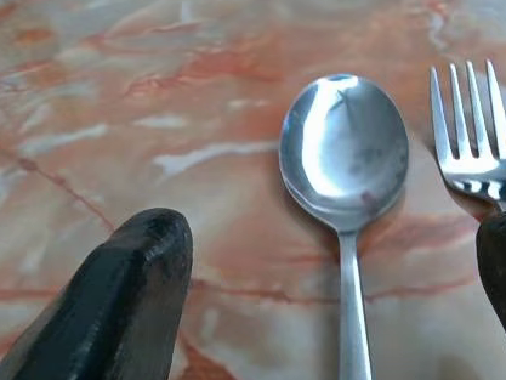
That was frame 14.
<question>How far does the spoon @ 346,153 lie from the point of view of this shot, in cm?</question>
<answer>15.4 cm</answer>
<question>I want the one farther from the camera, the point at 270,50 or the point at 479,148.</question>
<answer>The point at 270,50</answer>
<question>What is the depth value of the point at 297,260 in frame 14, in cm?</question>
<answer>14.5 cm</answer>
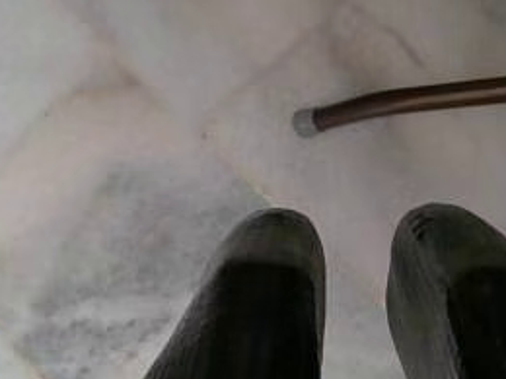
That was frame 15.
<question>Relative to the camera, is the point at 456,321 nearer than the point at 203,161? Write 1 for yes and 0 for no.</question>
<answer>1</answer>
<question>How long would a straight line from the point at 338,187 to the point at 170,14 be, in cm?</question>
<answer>25.3 cm</answer>
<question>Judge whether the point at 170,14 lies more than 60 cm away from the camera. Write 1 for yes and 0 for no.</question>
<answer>1</answer>
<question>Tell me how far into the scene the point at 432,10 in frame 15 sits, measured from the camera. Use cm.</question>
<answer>80.6 cm</answer>
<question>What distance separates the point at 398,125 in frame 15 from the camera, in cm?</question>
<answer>76.9 cm</answer>
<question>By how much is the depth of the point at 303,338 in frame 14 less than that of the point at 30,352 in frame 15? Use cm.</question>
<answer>59.8 cm</answer>
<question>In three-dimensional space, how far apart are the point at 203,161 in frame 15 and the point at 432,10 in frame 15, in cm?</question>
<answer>28.5 cm</answer>
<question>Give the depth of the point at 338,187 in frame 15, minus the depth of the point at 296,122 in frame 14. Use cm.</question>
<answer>58.8 cm</answer>
